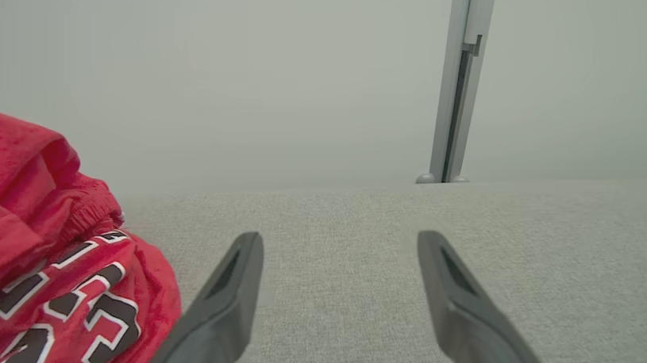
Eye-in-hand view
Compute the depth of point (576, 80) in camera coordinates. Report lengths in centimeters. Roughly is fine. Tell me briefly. In this image, the depth of point (576, 80) is roughly 69 cm.
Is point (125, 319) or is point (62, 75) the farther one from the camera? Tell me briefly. Of point (125, 319) and point (62, 75), the one sitting further away is point (62, 75).
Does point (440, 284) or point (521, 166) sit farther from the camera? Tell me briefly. Of point (440, 284) and point (521, 166), the more remote from the camera is point (521, 166).
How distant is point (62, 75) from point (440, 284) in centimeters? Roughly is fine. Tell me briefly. Straight-line distance, point (440, 284) to point (62, 75): 80 cm.
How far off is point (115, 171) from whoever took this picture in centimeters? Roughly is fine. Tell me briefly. The distance from the camera to point (115, 171) is 78 cm.
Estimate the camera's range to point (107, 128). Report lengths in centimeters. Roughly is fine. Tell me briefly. Seen from the camera, point (107, 128) lies at a depth of 74 cm.
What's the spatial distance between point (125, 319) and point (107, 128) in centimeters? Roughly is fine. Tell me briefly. Point (125, 319) and point (107, 128) are 62 cm apart.
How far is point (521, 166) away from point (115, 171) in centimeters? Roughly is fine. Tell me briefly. The Euclidean distance from point (521, 166) to point (115, 171) measures 80 cm.
